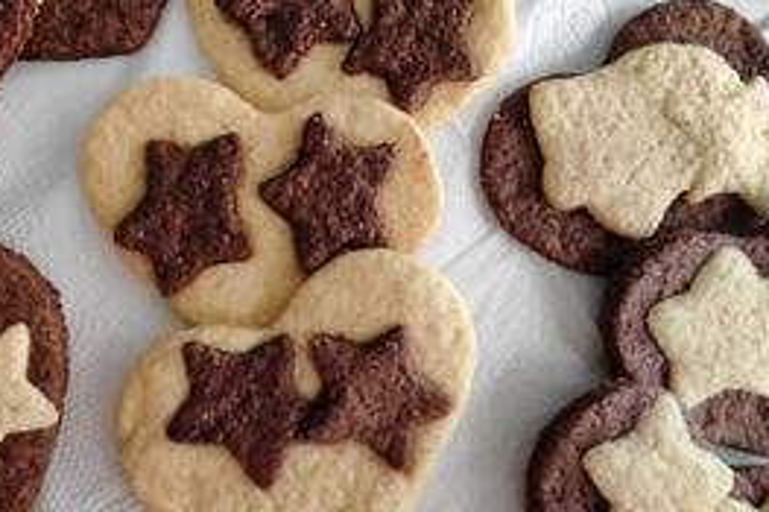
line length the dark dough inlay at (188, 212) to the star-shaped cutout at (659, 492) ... 10.3 cm
